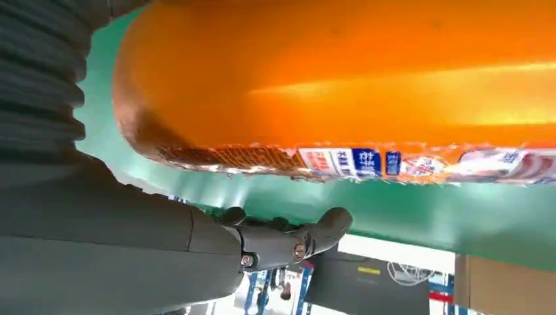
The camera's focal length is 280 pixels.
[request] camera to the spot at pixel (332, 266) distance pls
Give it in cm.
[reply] Approx. 106.6 centimetres
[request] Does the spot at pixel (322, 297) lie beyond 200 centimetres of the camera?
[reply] No
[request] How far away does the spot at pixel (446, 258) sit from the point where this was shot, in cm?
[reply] Approx. 76.8 centimetres
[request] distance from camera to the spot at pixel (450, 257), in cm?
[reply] Approx. 75.7 centimetres
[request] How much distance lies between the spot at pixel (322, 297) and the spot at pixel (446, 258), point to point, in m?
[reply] Approx. 0.467 metres
